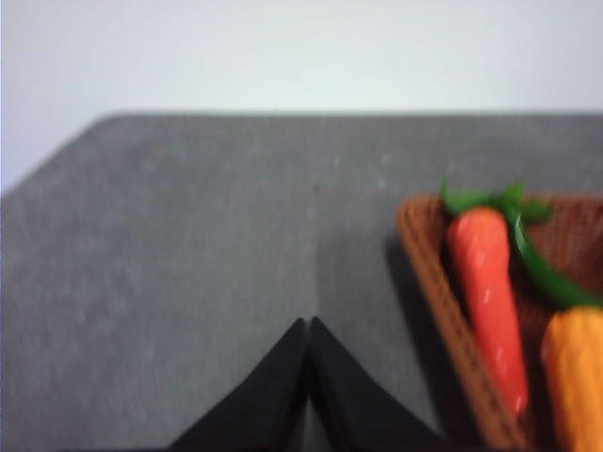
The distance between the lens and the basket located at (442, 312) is 232mm.
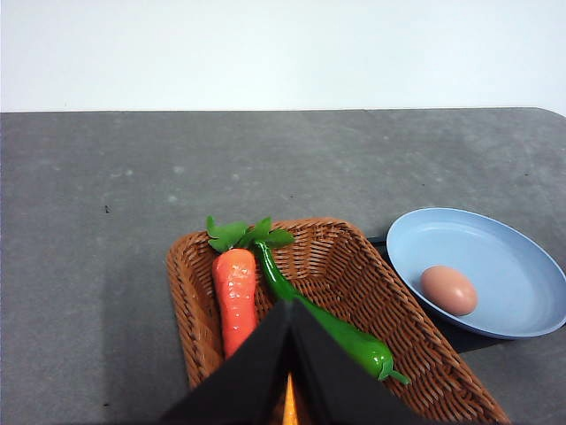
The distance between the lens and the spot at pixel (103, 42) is 627mm.
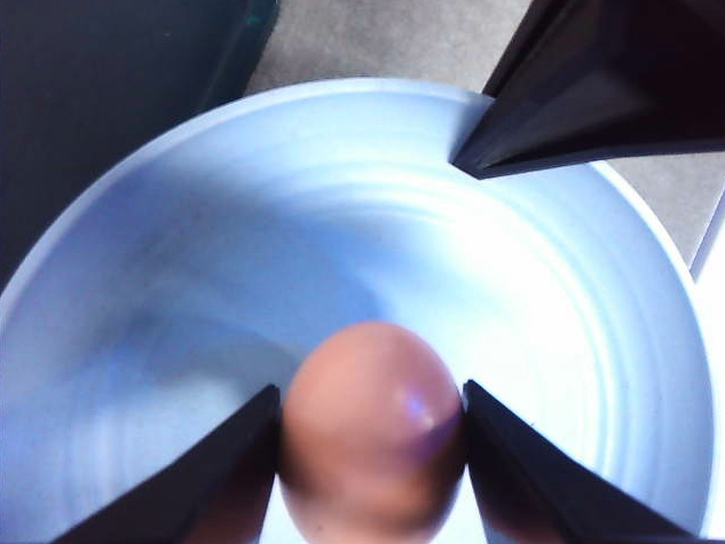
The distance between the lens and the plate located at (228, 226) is 163mm.
